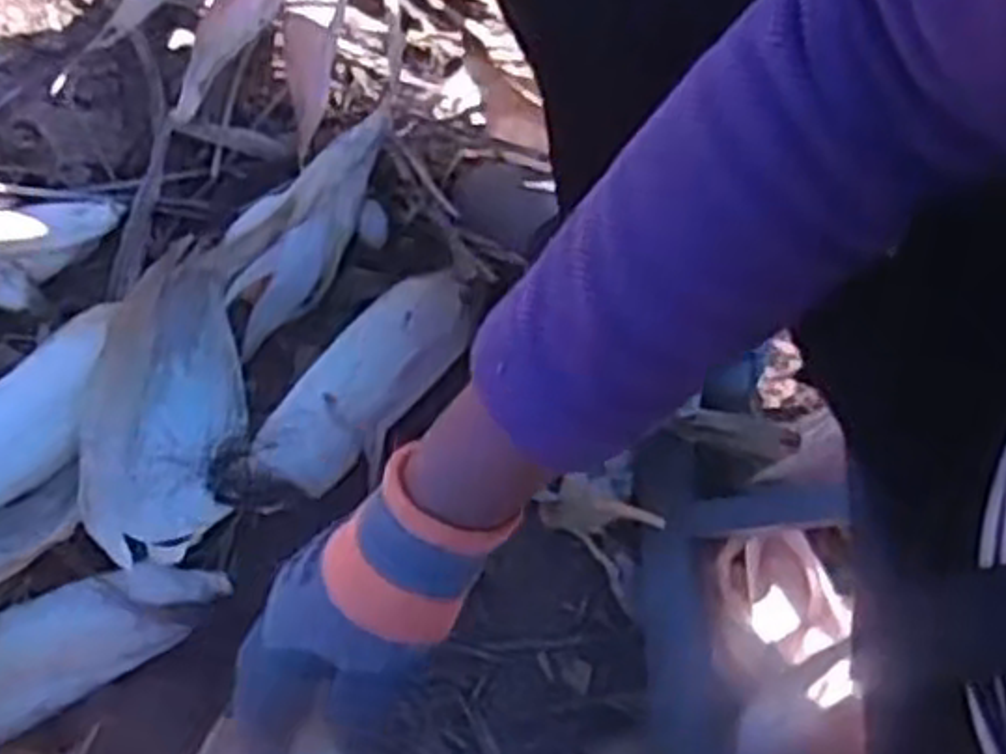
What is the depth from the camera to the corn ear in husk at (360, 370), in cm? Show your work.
Edges: (456, 277), (273, 491)
Real span across the view: about 17.0 cm
Span in pixels = sqrt((456 - 273)^2 + (491 - 277)^2) = 282 px
Focal length: about 1220 px
Distance from the camera = focal length * real span / span in pixels = 1220 * 17.0 / 282 = 73.5 cm
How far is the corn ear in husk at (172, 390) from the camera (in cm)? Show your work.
Edges: (206, 252), (126, 567)
Real span across the view: about 19.5 cm
Span in pixels = sqrt((206 - 126)^2 + (567 - 252)^2) = 325 px
Distance from the camera = focal length * real span / span in pixels = 1220 * 19.5 / 325 = 73.2 cm
